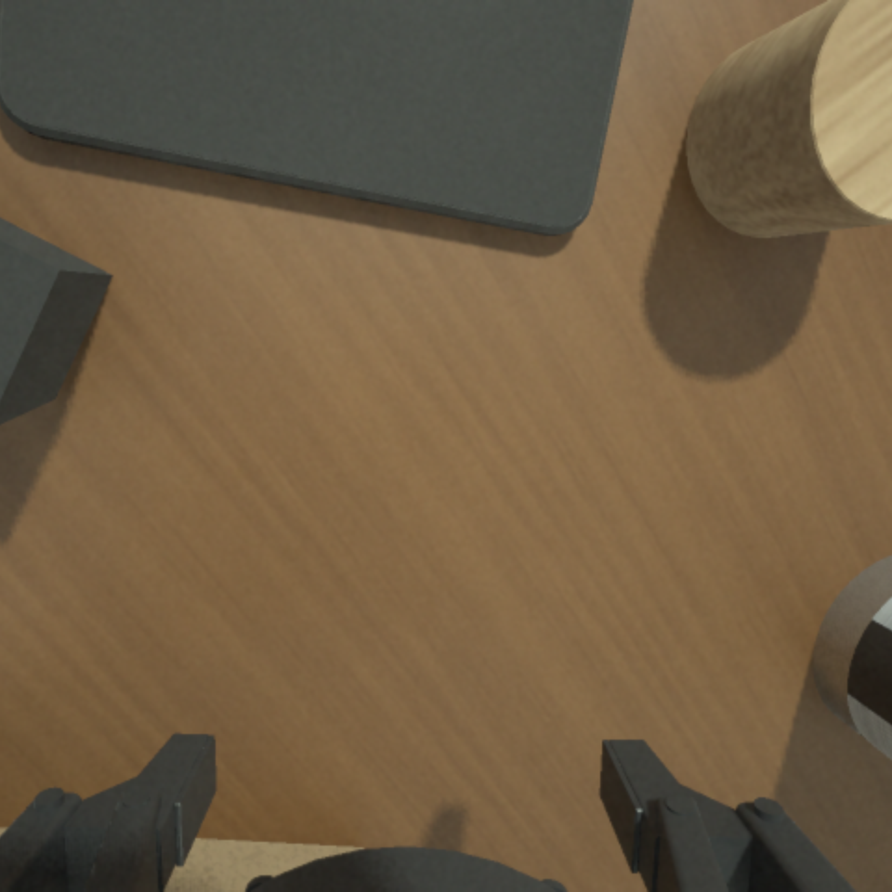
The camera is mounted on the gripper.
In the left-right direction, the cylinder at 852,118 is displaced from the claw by 4 inches right.
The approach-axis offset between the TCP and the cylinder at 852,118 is 1 inch.
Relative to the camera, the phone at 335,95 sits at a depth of 6 inches.
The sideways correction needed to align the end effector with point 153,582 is 3 inches left.
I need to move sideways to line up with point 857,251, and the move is 5 inches right.
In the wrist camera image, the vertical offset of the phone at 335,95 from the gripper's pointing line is 6 inches up.
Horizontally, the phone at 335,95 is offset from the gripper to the left.
